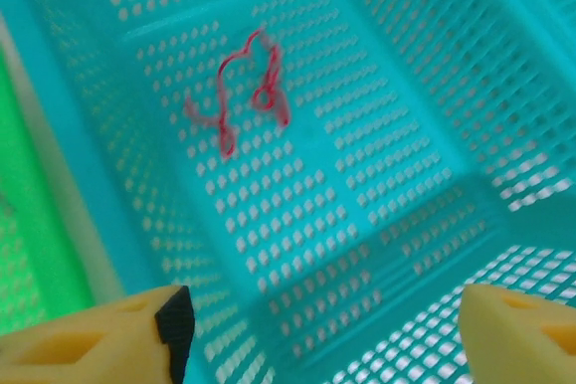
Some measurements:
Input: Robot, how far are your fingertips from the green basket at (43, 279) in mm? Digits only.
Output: 222
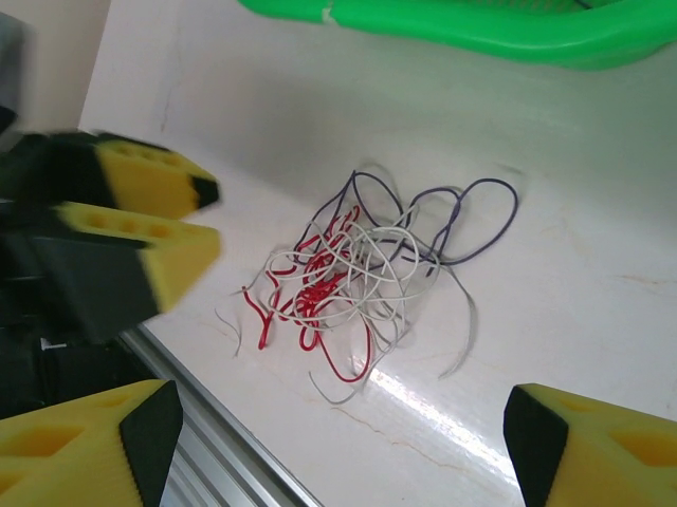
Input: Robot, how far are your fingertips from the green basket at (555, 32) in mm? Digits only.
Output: 132
